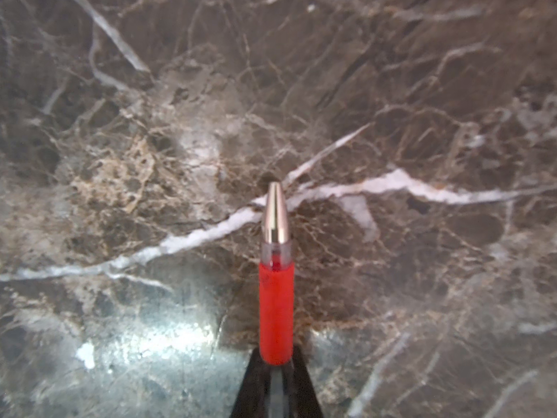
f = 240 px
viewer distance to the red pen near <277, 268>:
7.8 centimeters
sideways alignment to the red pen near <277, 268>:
0.2 centimeters right
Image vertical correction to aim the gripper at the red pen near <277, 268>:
up
